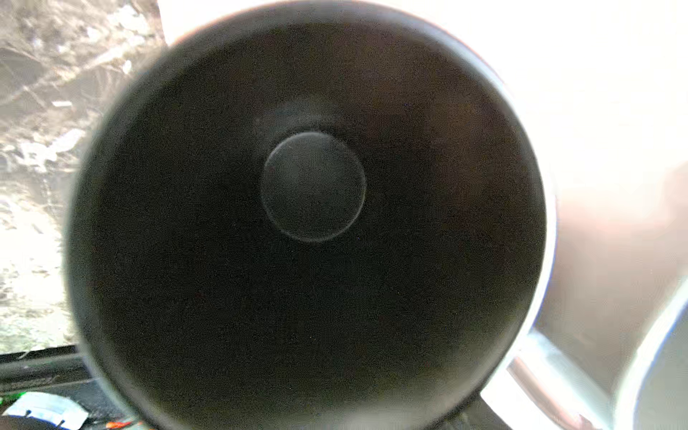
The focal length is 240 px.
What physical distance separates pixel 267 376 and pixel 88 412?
17.2cm

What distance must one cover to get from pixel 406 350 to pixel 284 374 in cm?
3.2

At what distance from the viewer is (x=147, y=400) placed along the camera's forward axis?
0.041 metres

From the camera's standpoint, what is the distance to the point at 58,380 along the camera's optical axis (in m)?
0.145

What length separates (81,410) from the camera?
142mm

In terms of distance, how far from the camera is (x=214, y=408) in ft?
0.153

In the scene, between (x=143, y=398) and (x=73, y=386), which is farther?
(x=73, y=386)

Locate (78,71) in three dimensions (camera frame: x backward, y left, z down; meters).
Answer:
(-0.110, 0.120, -0.062)

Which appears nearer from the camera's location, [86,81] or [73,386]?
[86,81]

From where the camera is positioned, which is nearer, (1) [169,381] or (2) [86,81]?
(1) [169,381]

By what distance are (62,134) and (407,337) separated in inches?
6.91

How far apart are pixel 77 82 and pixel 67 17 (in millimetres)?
24

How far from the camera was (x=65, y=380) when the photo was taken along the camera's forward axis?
5.70 inches

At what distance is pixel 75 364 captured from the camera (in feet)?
0.489

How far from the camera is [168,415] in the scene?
41mm

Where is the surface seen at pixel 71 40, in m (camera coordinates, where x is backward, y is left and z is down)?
(-0.107, 0.120, -0.073)

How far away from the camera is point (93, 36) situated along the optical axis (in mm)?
108

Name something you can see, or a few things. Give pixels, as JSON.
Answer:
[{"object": "grey cup", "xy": [313, 186]}]
